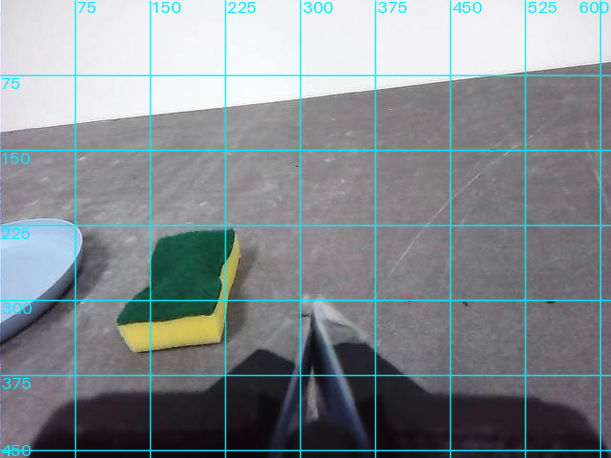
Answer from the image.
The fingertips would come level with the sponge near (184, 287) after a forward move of 0.155 metres.
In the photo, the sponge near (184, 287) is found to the left of the gripper.
